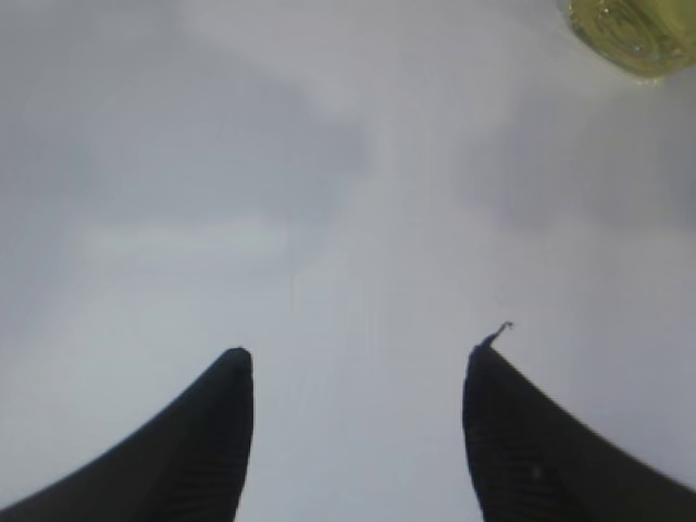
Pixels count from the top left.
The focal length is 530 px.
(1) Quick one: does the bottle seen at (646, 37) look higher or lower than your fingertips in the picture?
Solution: The bottle seen at (646, 37) is higher in the picture.
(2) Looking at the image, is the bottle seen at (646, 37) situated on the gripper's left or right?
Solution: To bring the tool in line with the bottle seen at (646, 37), nudge it right.
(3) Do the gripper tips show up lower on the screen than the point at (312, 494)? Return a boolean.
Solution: False.
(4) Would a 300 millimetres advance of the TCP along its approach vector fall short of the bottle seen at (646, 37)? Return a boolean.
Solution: false
